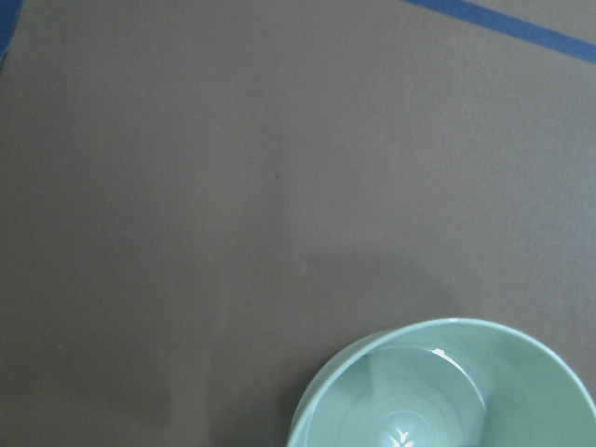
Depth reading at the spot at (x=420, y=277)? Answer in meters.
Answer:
Its depth is about 0.195 m.
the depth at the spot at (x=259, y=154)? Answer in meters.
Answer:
It's about 0.186 m away.
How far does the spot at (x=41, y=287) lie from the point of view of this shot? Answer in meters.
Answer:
Roughly 0.167 m.
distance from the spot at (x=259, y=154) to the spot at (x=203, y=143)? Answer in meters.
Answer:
About 0.024 m apart.
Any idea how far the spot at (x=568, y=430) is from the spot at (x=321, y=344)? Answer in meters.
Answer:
My estimate is 0.098 m.
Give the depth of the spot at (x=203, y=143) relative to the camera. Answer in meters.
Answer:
I'd say 0.182 m.
